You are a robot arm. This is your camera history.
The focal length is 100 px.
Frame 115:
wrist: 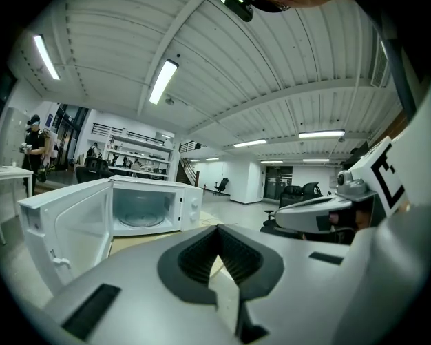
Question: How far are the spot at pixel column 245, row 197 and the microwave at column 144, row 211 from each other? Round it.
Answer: 5.2 metres

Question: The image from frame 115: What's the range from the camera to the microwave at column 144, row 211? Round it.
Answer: 0.6 metres

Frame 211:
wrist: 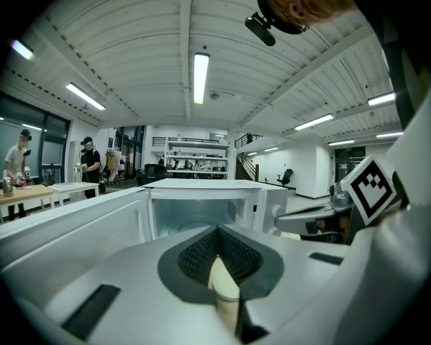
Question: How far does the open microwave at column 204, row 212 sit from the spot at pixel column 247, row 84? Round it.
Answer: 2.6 metres

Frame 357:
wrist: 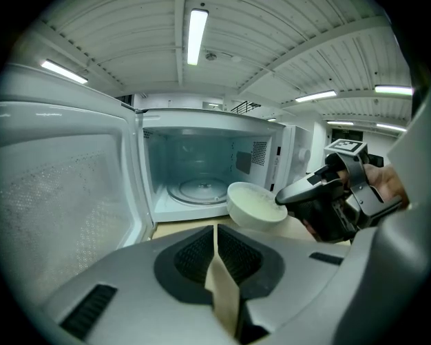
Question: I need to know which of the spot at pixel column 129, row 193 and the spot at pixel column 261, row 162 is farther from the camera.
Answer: the spot at pixel column 261, row 162

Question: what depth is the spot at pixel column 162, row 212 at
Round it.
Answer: 0.2 metres

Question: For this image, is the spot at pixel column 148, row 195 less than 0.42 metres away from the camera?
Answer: yes

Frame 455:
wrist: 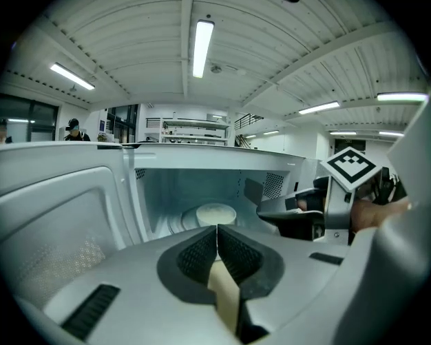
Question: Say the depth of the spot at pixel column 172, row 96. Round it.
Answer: 2.7 metres

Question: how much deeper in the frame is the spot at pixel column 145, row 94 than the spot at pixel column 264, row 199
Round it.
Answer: 2.2 metres

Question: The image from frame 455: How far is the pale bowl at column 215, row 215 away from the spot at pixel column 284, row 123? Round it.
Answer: 5.6 metres

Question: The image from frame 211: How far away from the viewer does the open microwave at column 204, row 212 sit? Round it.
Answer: 0.5 metres

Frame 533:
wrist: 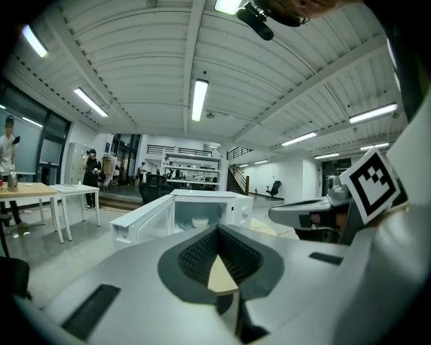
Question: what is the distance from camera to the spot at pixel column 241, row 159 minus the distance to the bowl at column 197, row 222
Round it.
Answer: 5.0 metres

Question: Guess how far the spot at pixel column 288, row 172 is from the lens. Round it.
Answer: 4.7 metres

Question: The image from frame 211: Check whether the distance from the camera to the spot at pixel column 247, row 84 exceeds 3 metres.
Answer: no

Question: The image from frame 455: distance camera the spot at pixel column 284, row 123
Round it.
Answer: 4.1 metres

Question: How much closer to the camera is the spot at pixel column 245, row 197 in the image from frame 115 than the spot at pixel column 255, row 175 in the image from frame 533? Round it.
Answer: 1.0 metres

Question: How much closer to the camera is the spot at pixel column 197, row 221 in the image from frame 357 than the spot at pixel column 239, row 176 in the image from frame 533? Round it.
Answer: 5.3 metres

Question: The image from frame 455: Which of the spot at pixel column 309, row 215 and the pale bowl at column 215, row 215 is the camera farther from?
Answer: the pale bowl at column 215, row 215

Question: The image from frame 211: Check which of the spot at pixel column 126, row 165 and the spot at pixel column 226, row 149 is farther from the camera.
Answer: the spot at pixel column 126, row 165

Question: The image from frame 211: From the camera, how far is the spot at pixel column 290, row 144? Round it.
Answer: 4.6 metres

